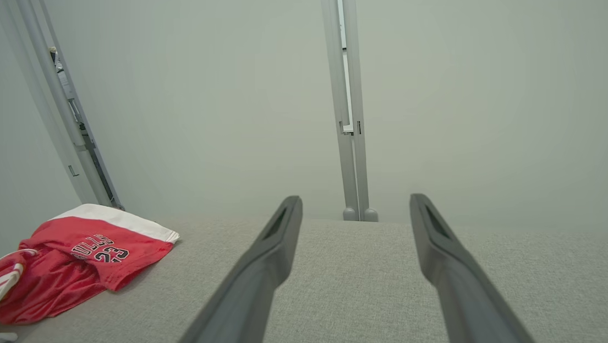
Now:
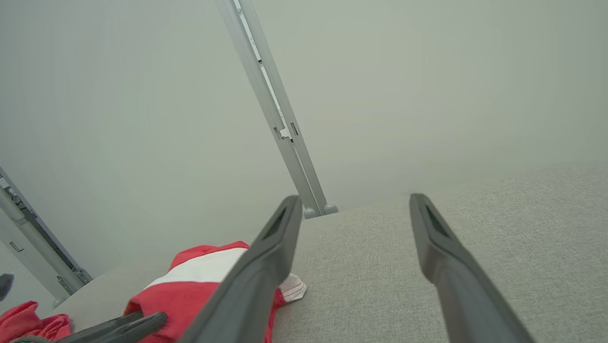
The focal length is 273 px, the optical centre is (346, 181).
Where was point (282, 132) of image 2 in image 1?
[346, 127]
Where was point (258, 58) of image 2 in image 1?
[343, 45]
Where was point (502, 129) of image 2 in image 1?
[577, 182]
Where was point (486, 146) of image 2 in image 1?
[554, 195]
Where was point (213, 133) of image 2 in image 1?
[278, 111]
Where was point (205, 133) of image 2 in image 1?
[271, 109]
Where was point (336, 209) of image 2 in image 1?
[376, 216]
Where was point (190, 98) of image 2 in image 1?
[267, 72]
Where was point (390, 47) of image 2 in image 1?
[483, 69]
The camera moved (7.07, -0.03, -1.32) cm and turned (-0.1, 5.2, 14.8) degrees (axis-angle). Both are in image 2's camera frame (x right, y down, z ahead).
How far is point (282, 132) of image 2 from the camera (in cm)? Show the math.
Match in image 1: (346, 127)
Lens distortion: small
Corrected for the turn = (346, 127) rotated by (0.1, -5.2, -14.8) degrees = (307, 131)
Shift in x = 307 − 282 = 25 px
Pixels from centre = 307 − 346 = -39 px
Depth = (focal length × move right − pixels from centre × move ahead) / shift = (273 × 7.07 − (-39) × (-1.32)) / 25 = (1930.11 − 51.48) / 25 = 1878.63 / 25 = 75.1 cm
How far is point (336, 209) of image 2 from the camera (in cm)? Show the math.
Match in image 1: (376, 216)
Lens distortion: small
Corrected for the turn = (376, 216) rotated by (0.1, -5.2, -14.8) degrees = (359, 210)
Shift in x = 359 − 336 = 23 px
Pixels from centre = 359 − 346 = 13 px
Depth = (focal length × move right − pixels from centre × move ahead) / shift = (273 × 7.07 − 13 × (-1.32)) / 23 = (1930.11 − (-17.16)) / 23 = 1947.27 / 23 = 84.7 cm
